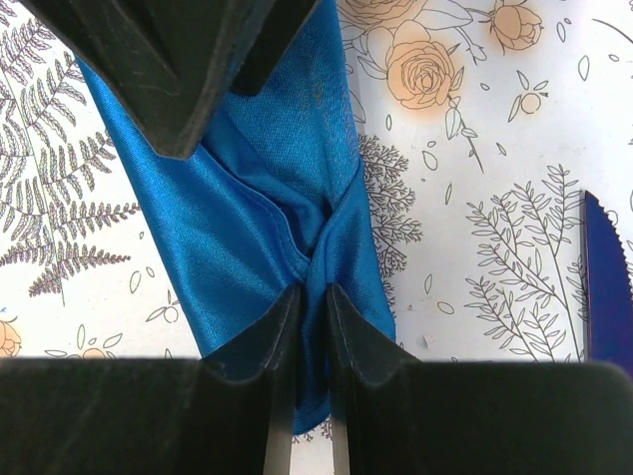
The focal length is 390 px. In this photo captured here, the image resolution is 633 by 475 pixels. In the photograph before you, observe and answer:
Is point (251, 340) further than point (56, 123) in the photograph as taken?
No

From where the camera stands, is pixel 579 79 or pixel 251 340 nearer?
pixel 251 340

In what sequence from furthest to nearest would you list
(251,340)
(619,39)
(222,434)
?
(619,39)
(251,340)
(222,434)

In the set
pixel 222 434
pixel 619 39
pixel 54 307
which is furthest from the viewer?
pixel 54 307

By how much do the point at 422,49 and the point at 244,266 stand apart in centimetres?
10.9

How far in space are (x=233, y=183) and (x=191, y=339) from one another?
0.07m

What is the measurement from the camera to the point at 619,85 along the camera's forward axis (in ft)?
0.49

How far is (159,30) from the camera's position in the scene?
3.23 inches

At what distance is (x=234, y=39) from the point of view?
0.07 m

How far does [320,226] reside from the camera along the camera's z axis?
0.483 ft

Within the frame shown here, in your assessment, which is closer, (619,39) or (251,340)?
(251,340)

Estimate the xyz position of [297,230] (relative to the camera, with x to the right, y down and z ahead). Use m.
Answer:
(-0.007, -0.003, 0.147)

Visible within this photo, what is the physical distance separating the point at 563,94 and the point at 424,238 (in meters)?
0.08

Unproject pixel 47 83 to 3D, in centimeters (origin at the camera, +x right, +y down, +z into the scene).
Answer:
(-11.3, -6.5, 16.4)

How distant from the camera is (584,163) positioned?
0.498 ft

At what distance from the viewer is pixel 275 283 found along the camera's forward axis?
148mm

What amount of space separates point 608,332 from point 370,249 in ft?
0.33

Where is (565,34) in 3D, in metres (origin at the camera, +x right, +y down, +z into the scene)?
(0.095, -0.078, 0.149)

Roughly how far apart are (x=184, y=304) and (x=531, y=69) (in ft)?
0.53

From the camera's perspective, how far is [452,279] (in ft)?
0.52

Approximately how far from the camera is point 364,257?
150mm

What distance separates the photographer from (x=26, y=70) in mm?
164
